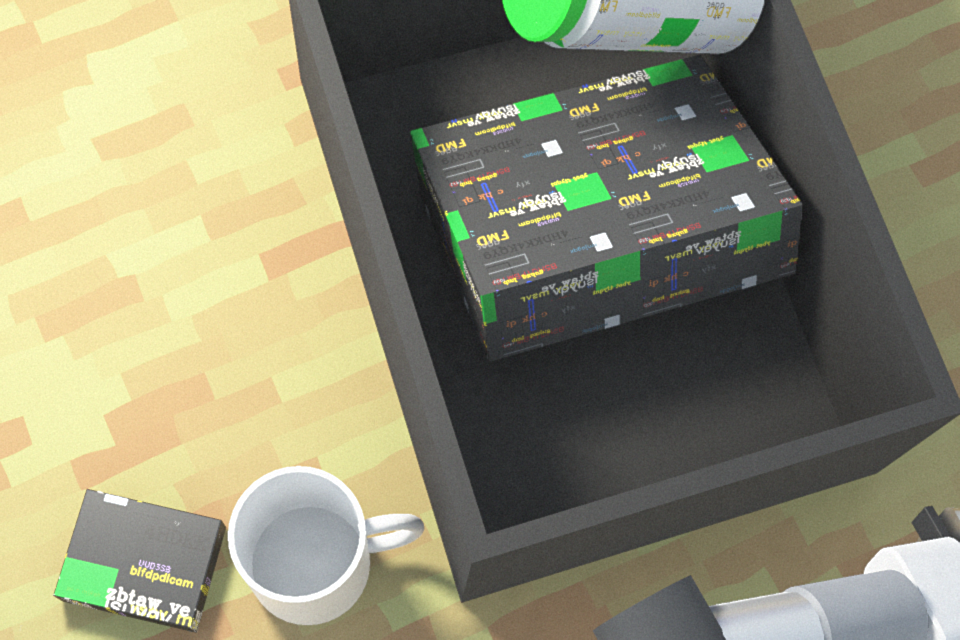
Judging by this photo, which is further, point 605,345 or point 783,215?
point 605,345

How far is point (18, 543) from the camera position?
38.66 inches

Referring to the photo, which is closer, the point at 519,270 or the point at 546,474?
the point at 519,270

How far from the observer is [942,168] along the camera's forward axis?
1099 mm

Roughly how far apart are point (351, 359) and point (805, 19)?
0.435 metres

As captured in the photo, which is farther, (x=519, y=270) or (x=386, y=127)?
(x=386, y=127)

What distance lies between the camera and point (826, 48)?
1.125 metres

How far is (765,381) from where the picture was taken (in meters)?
1.038

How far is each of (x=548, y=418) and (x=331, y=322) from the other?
16.6 centimetres

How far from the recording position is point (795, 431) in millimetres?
1028

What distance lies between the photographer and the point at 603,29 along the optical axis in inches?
35.05

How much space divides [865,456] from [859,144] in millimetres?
286

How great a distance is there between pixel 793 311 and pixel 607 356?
13.8cm

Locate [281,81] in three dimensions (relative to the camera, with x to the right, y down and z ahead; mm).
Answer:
(-146, -176, 1096)

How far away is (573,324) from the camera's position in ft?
3.140

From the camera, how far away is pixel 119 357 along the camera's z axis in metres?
1.025

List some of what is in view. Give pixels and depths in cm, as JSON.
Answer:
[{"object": "box", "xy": [140, 560], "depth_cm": 95.4}]

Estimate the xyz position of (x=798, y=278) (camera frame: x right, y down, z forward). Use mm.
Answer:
(221, -29, 1030)
